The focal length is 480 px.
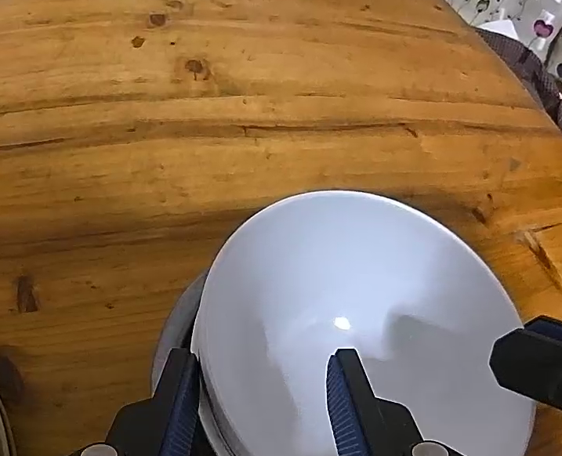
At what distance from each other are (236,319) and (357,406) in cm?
4.9

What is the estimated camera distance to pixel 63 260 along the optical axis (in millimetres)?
204

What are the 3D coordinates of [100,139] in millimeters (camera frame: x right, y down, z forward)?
(-99, -50, 250)

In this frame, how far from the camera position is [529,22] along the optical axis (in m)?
0.83

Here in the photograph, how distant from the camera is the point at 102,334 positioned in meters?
0.19

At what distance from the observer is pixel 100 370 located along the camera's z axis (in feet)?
0.59

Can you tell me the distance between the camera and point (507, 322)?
15.2 centimetres

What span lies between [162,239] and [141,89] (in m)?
0.11

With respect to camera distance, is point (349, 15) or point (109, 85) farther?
point (349, 15)

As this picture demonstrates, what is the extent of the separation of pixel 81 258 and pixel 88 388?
0.06 meters

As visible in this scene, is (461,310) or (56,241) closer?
(461,310)

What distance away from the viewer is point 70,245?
209 millimetres

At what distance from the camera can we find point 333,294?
165 mm

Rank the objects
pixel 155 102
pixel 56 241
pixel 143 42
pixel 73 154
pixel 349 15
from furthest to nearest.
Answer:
pixel 349 15, pixel 143 42, pixel 155 102, pixel 73 154, pixel 56 241

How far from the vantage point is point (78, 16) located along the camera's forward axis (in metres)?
0.32

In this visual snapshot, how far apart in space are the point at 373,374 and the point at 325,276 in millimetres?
40

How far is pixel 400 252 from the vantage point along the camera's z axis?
0.17 m

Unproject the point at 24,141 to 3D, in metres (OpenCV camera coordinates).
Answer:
(-0.141, -0.049, 0.236)

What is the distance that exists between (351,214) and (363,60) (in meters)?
0.24

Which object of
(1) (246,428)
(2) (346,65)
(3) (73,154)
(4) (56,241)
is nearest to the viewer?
(1) (246,428)

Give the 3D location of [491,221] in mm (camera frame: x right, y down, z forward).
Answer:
(136, -5, 290)

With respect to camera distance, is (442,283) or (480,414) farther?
(442,283)

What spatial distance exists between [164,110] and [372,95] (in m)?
0.15
